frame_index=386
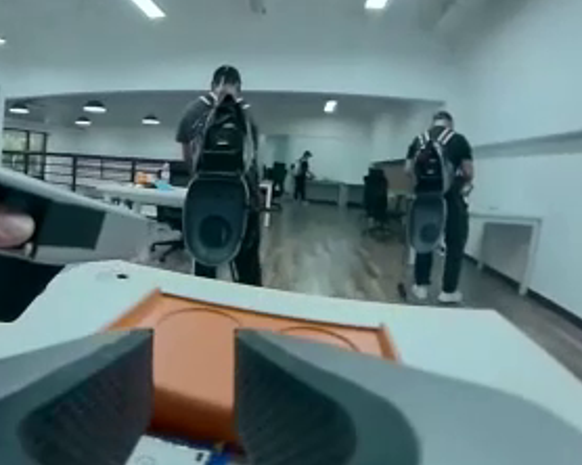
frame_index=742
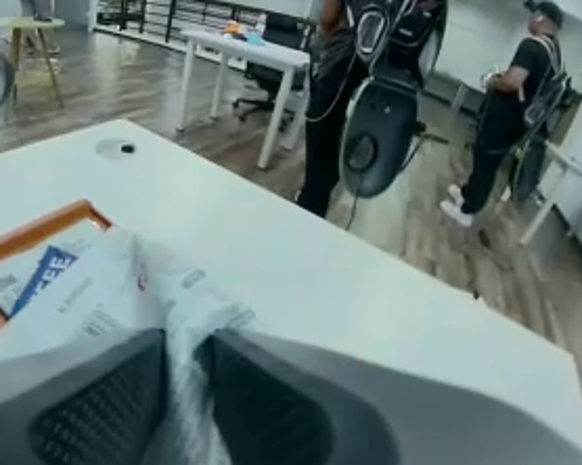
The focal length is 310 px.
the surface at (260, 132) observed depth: 251 cm
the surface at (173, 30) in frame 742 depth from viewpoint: 449 cm
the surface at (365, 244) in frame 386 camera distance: 466 cm
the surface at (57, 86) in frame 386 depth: 405 cm
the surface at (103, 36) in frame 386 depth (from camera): 387 cm
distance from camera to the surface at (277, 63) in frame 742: 168 cm
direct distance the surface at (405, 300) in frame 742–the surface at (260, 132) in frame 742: 234 cm
